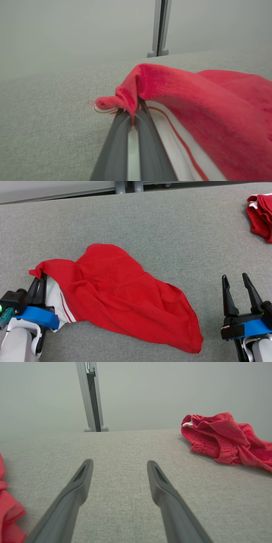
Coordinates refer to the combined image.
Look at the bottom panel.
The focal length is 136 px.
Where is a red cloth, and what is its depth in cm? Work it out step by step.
Pixel: (232, 438)
Endpoints: (235, 465), (252, 427)
Size in the image = sqrt((252 - 235)**2 + (465 - 427)**2) = 42 px
Real size ~ 6.2 cm
Depth = focal length * real size / size in the image = 136 * 6.2 / 42 = 20.1 cm
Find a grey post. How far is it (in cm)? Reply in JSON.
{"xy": [91, 393], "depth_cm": 61.9}
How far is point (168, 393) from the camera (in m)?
0.60
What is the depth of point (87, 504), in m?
0.17
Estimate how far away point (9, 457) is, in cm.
26.9
